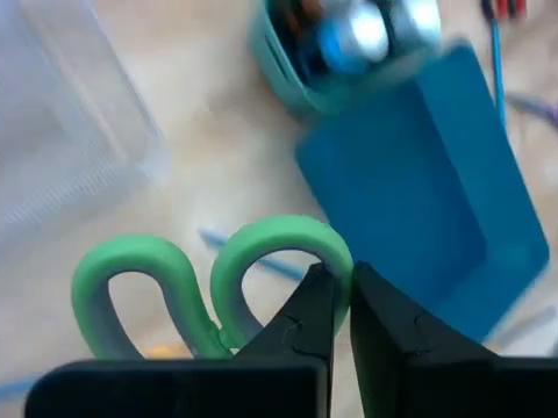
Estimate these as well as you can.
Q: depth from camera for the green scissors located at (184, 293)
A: 10.3cm
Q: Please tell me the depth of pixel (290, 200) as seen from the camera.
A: 32.7cm
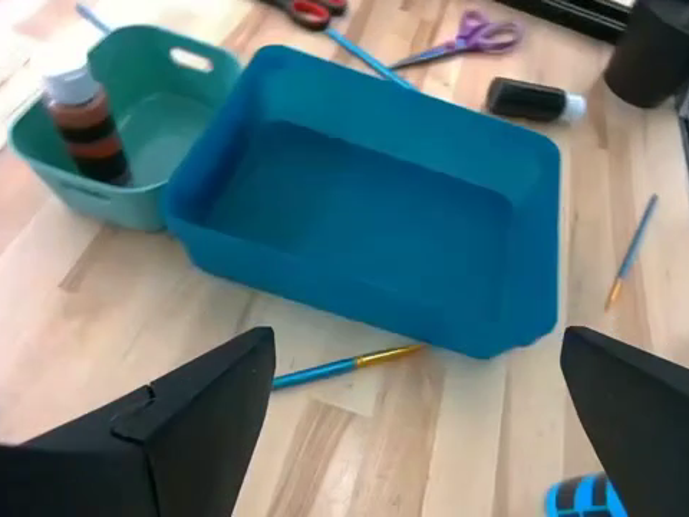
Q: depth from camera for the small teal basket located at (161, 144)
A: 38.4cm
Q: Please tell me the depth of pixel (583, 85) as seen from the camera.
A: 53.4cm
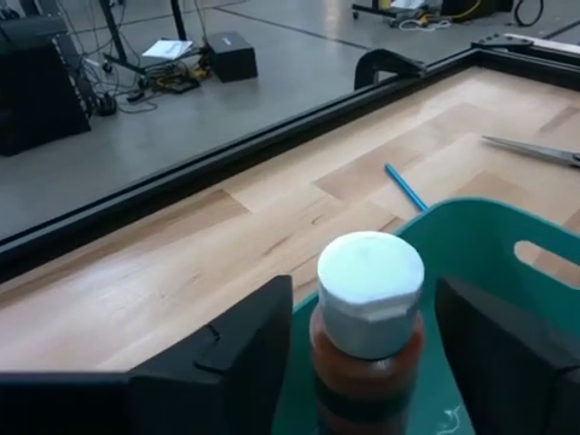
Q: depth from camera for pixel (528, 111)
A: 38.1cm
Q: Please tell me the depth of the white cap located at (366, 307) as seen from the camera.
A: 8.8cm
